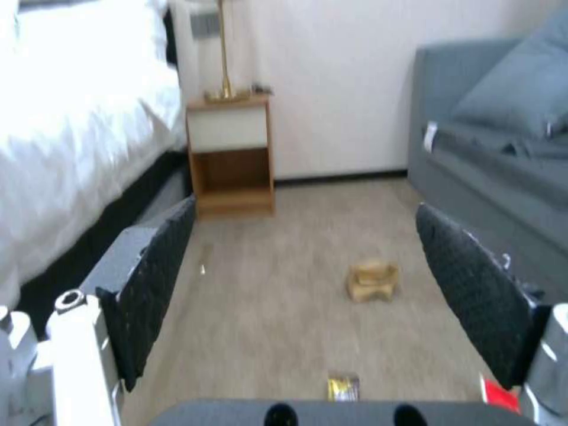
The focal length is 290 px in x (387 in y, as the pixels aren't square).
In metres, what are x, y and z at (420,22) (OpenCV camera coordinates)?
(0.753, -0.773, 1.559)

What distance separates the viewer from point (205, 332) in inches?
34.50

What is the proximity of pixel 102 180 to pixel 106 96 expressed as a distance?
0.688ft

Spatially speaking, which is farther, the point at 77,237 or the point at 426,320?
the point at 426,320

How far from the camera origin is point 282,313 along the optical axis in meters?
0.926

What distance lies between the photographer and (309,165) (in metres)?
1.772

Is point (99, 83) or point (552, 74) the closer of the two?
point (99, 83)

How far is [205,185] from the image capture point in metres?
1.632

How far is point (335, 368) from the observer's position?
754 mm

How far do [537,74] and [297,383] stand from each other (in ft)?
4.367

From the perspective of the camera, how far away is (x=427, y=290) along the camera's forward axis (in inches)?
38.54

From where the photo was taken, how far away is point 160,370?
2.543 feet

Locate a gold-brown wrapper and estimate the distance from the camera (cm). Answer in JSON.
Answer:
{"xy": [344, 386], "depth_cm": 69.3}

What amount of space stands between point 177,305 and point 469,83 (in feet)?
5.230

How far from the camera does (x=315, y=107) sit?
5.494 feet

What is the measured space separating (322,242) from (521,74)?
1003mm

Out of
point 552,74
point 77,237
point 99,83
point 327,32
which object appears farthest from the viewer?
point 327,32

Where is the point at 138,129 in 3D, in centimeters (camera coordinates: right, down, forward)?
(-46.5, -20.0, 92.9)

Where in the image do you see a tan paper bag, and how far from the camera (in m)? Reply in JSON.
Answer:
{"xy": [372, 281], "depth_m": 0.961}
